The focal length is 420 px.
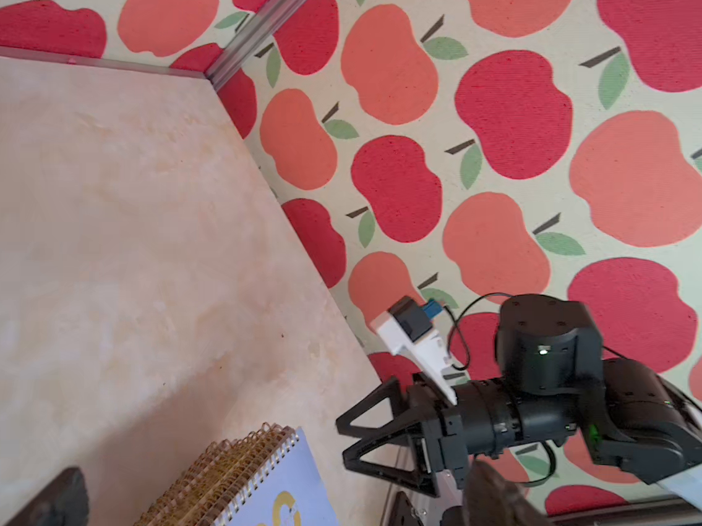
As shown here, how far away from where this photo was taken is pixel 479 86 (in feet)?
2.283

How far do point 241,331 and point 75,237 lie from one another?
0.756ft

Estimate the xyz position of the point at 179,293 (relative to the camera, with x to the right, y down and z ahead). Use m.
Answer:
(-0.202, 0.033, 0.457)

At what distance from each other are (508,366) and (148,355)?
331mm

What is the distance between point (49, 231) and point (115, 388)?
0.152 meters

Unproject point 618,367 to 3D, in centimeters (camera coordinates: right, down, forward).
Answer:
(20.6, 7.7, 38.3)

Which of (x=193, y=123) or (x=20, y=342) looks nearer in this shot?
(x=20, y=342)

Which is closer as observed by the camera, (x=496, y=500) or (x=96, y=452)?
(x=496, y=500)

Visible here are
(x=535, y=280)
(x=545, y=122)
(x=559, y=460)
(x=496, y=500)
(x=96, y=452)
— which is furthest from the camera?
(x=559, y=460)

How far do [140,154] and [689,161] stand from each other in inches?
29.11

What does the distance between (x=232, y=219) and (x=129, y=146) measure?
18.0cm

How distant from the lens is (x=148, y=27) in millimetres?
555

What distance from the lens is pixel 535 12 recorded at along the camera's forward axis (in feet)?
2.145

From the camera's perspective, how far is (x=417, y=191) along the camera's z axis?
2.511 feet

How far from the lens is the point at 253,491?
30.4 centimetres

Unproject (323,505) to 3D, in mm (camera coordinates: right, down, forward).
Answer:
(-28, 195, 365)

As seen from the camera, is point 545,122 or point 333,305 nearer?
point 545,122

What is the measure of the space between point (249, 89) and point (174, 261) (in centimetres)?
46.1

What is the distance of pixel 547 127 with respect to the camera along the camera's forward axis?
2.264 feet

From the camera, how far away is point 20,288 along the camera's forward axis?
0.984 ft

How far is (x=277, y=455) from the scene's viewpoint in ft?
1.115

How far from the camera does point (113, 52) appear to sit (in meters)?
0.545

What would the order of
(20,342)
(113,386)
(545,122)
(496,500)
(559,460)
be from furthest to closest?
(559,460)
(545,122)
(113,386)
(20,342)
(496,500)
